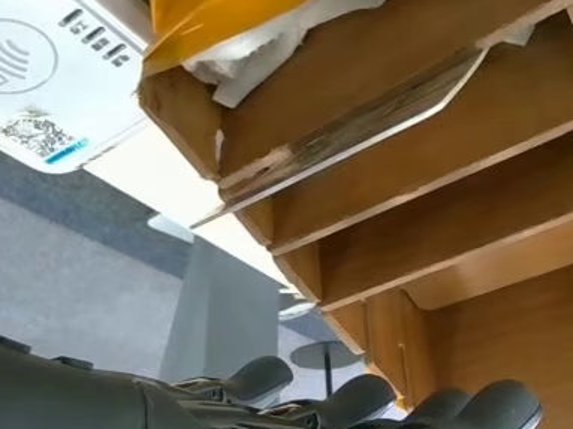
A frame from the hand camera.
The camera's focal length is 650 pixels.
1. Which is nearer in depth, the spot at pixel 466,114 or the white card reader @ 23,69? Tell me briefly.
It looks like the spot at pixel 466,114 is nearer.
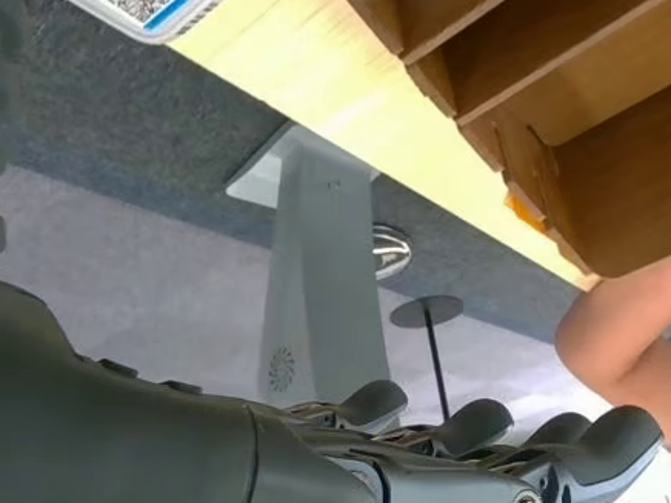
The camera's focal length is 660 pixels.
2. Which is nearer in depth, the spot at pixel 53,94 or the spot at pixel 163,326? Tell me briefly.
It looks like the spot at pixel 53,94 is nearer.
